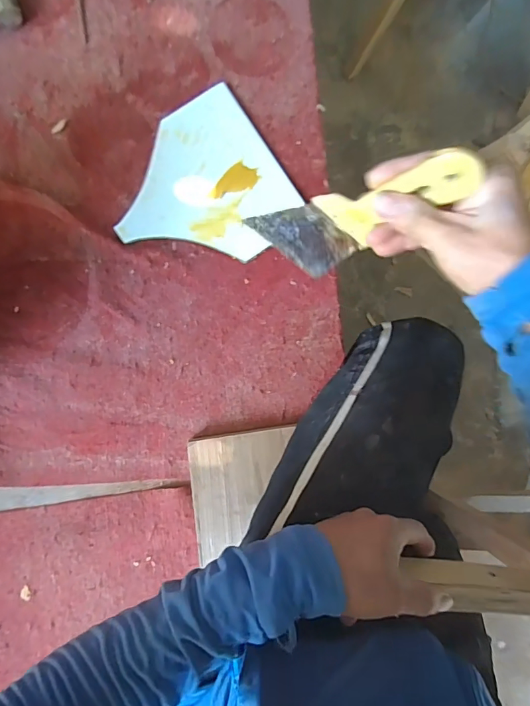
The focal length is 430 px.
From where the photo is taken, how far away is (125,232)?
512mm

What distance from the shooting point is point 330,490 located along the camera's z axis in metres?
0.401

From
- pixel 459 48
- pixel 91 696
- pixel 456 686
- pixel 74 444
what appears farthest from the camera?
pixel 459 48

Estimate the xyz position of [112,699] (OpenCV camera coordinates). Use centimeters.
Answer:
(-9.6, 22.0, 27.3)

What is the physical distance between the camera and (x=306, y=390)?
0.522 m

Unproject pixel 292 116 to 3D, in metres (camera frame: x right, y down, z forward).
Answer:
(0.036, -0.286, 0.540)

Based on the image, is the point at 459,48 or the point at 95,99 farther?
the point at 459,48

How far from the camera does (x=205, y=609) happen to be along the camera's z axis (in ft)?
0.967

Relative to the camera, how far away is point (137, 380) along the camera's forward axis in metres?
0.510

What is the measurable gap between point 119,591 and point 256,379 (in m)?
0.288

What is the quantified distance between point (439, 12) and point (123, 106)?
53.42 inches

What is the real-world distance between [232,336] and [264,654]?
0.319 m

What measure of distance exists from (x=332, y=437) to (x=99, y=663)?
261mm

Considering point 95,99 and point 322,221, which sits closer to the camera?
point 322,221

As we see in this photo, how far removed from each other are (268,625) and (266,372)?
28.5 cm

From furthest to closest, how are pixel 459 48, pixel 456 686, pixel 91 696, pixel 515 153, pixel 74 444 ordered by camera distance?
1. pixel 459 48
2. pixel 515 153
3. pixel 74 444
4. pixel 456 686
5. pixel 91 696

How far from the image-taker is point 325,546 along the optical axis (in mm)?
313

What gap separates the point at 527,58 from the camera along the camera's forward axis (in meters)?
1.399

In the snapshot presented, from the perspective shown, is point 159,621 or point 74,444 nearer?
point 159,621

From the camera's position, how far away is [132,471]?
1.649 feet

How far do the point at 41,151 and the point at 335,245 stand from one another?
361mm

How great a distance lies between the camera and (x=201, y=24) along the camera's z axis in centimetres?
53.6

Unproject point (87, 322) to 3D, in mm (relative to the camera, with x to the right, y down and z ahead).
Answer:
(-200, -34, 510)
